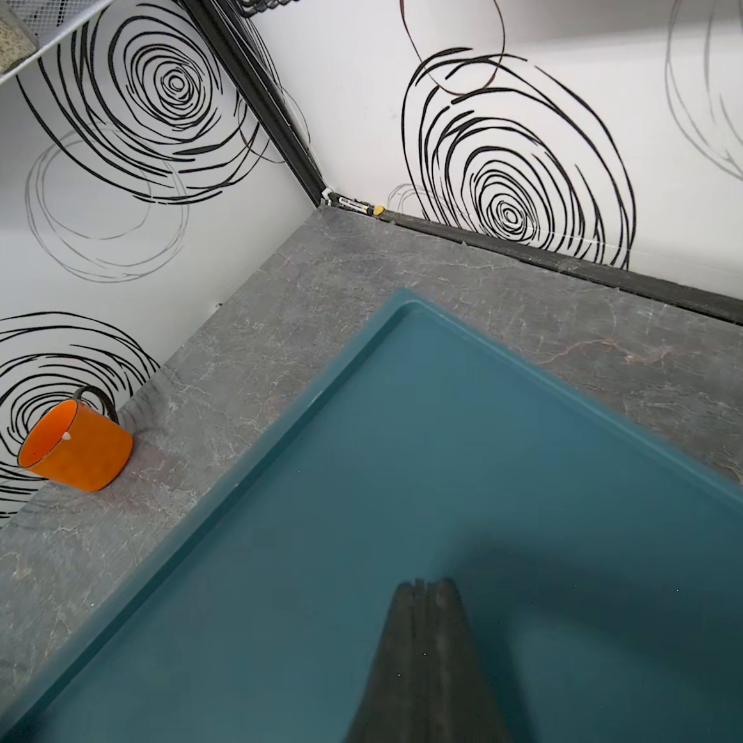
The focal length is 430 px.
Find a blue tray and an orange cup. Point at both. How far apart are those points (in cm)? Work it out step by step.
Blue tray: pixel (391, 451), depth ≈ 12.2 cm
Orange cup: pixel (80, 445), depth ≈ 52.1 cm
Difference across the image ≈ 41.5 cm
Depth difference = 52.1 - 12.2 = 39.9 cm
Total distance = √(difference across the image² + depth difference²) = √(41.5² + 39.9²) = 57.6 cm
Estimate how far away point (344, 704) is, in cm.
9.5
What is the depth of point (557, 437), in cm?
10.9
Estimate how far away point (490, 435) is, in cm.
11.5
